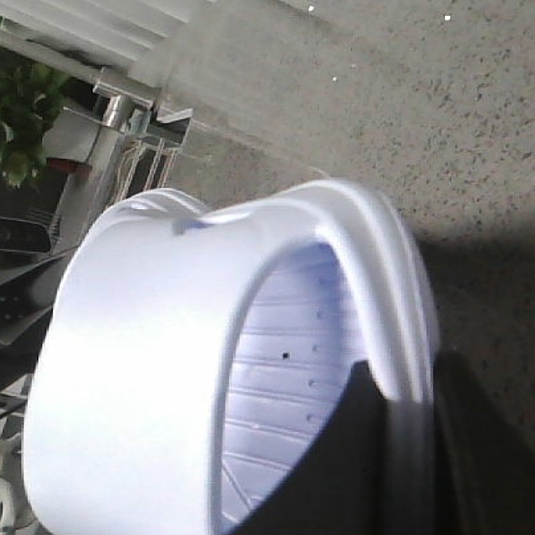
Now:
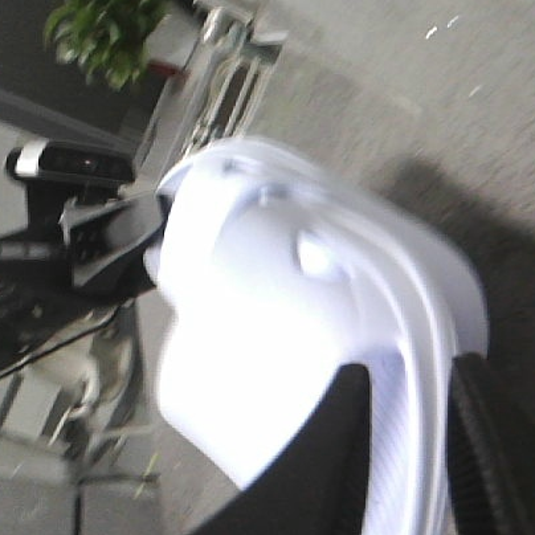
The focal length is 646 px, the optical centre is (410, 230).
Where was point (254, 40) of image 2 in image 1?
[158, 121]
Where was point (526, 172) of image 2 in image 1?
[434, 180]
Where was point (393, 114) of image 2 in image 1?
[305, 158]
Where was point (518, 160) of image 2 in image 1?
[426, 171]
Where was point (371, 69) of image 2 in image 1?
[279, 123]
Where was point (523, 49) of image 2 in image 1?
[418, 77]
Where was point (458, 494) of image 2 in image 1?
on the gripper
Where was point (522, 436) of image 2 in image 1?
on the gripper
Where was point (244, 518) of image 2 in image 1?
on the gripper
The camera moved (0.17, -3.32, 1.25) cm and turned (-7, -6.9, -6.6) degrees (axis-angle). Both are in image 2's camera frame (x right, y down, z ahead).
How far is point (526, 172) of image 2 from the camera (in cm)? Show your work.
In image 1: (434, 180)
Lens distortion: small
Without the rotation = (434, 180) rotated by (7, 6.9, 6.6) degrees = (524, 106)
Shift in y = 106 - 172 = -66 px
Pixels from centre = 106 - 230 = -124 px
Depth = (focal length * move down - pixels from centre * move ahead) / shift = (646 * (-3.32) - (-124) * 1.25) / (-66) = (-2144.72 - (-155)) / (-66) = -1989.72 / (-66) = 30.1 cm
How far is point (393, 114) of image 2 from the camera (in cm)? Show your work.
In image 1: (305, 158)
Lens distortion: small
Without the rotation = (305, 158) rotated by (7, 6.9, 6.6) degrees = (396, 71)
Shift in y = 71 - 114 = -43 px
Pixels from centre = 71 - 230 = -159 px
Depth = (focal length * move down - pixels from centre * move ahead) / shift = (646 * (-3.32) - (-159) * 1.25) / (-43) = (-2144.72 - (-198.75)) / (-43) = -1945.97 / (-43) = 45.3 cm
